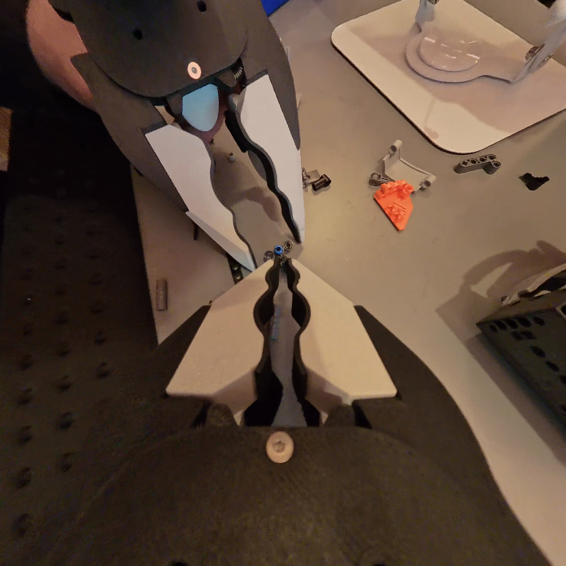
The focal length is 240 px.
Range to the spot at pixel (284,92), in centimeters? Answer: 13.2 cm
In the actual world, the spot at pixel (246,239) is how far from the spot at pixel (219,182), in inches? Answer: 2.6 in
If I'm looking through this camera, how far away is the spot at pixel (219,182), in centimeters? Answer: 21.9 cm
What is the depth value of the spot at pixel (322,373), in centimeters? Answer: 6.9 cm
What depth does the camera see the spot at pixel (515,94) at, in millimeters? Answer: 229 mm
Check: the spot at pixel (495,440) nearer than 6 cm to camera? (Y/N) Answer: N
